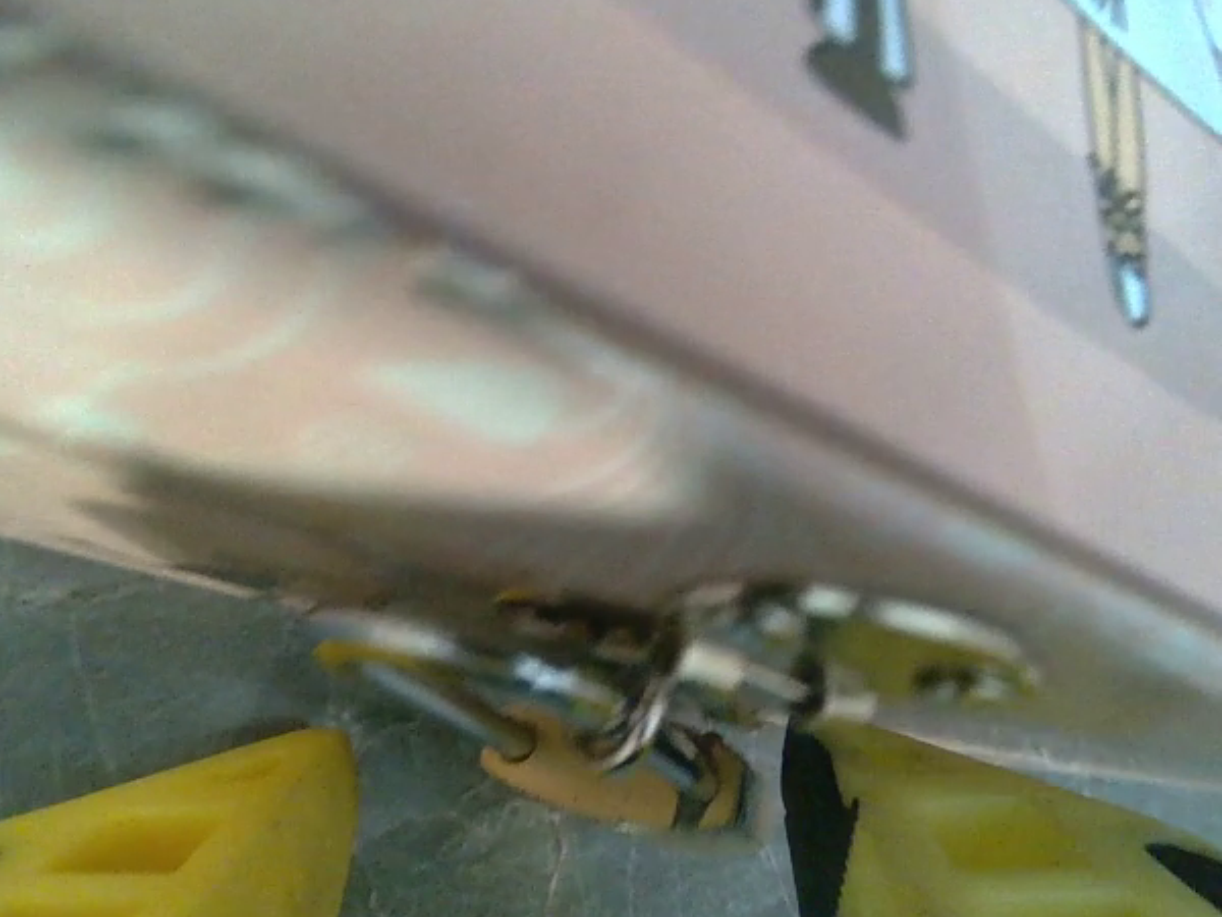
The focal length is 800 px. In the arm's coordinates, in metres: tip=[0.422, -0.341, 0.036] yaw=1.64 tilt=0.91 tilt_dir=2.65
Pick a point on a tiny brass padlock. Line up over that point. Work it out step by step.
Tiny brass padlock: at (612, 783)
Where the gripper would land: (570, 759)
Gap right in the image ≈ 0.003 m
Gap up in the image ≈ -0.002 m
Image right, in the arm's axes = (cos(yaw), sin(yaw)) = (cos(1.64), sin(1.64)) = (-0.069, 0.998)
Image up, in the arm's axes = (-sin(yaw), cos(yaw)) = (-0.998, -0.069)
Move = gap right * image right + gap up * image up = 0.003 * (-0.069, 0.998) + (-0.002) * (-0.998, -0.069) = (0.002, 0.003) m
Target = tip + move = (0.422, -0.341) + (0.002, 0.003) = (0.424, -0.338) m
Length of the move = sqrt(0.002^2 + 0.003^2) = 0.004 m
Lined up to begin with (within 0.02 m)? 0.004 < 0.02, so yes
